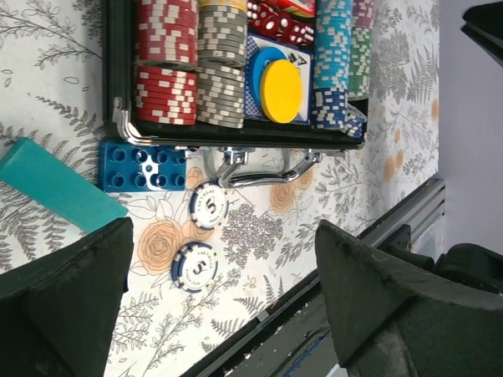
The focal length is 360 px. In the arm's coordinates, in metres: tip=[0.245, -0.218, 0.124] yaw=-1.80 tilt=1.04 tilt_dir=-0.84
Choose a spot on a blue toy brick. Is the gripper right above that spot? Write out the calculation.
Blue toy brick: pixel (139, 168)
Going straight down, the gripper lands at: (108, 200)
Gap right in the picture ≈ 0.023 m
Gap up in the picture ≈ 0.019 m
Picture right, in the arm's axes = (cos(yaw), sin(yaw)) = (cos(-1.80), sin(-1.80)) = (-0.227, -0.974)
Picture up, in the arm's axes = (-sin(yaw), cos(yaw)) = (0.974, -0.227)
Move = gap right * picture right + gap up * picture up = 0.023 * (-0.227, -0.974) + 0.019 * (0.974, -0.227) = (0.013, -0.027) m
Goal = tip + move = (0.245, -0.218) + (0.013, -0.027) = (0.258, -0.245) m
Length of the move = sqrt(0.013^2 + (-0.027)^2) = 0.030 m
Lined up (within 0.02 m)? 0.030 >= 0.02, so no
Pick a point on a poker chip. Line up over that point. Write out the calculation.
Poker chip: pixel (194, 266)
Going straight down, the gripper lands at: (108, 200)
Gap right in the picture ≈ 0.073 m
Gap up in the picture ≈ -0.060 m
Picture right, in the arm's axes = (cos(yaw), sin(yaw)) = (cos(-1.80), sin(-1.80)) = (-0.227, -0.974)
Picture up, in the arm's axes = (-sin(yaw), cos(yaw)) = (0.974, -0.227)
Move = gap right * picture right + gap up * picture up = 0.073 * (-0.227, -0.974) + (-0.060) * (0.974, -0.227) = (-0.075, -0.057) m
Goal = tip + move = (0.245, -0.218) + (-0.075, -0.057) = (0.170, -0.275) m
Length of the move = sqrt((-0.075)^2 + (-0.057)^2) = 0.094 m
Lined up before moving (within 0.02 m)? 0.094 >= 0.02, so no
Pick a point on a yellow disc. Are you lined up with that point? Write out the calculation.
Yellow disc: pixel (280, 89)
Going straight down, the gripper lands at: (108, 200)
Gap right in the picture ≈ 0.130 m
Gap up in the picture ≈ 0.080 m
Picture right, in the arm's axes = (cos(yaw), sin(yaw)) = (cos(-1.80), sin(-1.80)) = (-0.227, -0.974)
Picture up, in the arm's axes = (-sin(yaw), cos(yaw)) = (0.974, -0.227)
Move = gap right * picture right + gap up * picture up = 0.130 * (-0.227, -0.974) + 0.080 * (0.974, -0.227) = (0.048, -0.145) m
Goal = tip + move = (0.245, -0.218) + (0.048, -0.145) = (0.293, -0.363) m
Length of the move = sqrt(0.048^2 + (-0.145)^2) = 0.153 m
Lined up (within 0.02 m)? 0.153 >= 0.02, so no
